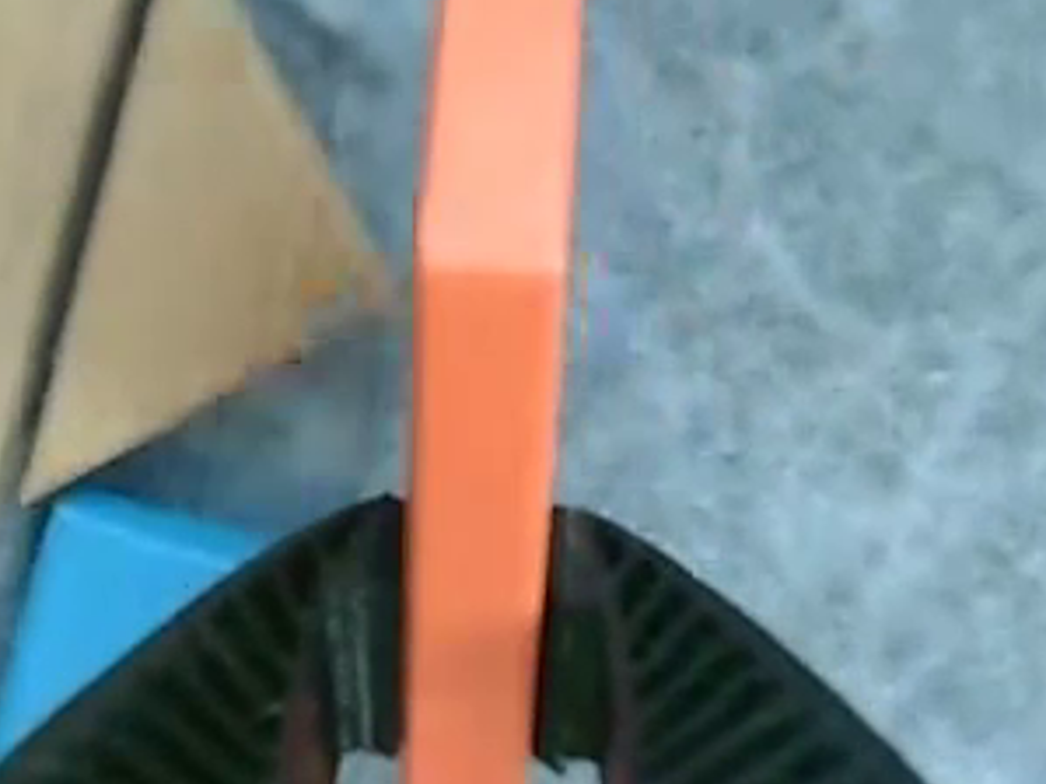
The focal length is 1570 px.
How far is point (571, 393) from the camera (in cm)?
13.7
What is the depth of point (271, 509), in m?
0.138
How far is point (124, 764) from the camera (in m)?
0.091
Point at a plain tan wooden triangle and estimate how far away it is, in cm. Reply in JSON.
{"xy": [225, 253], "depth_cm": 12.5}
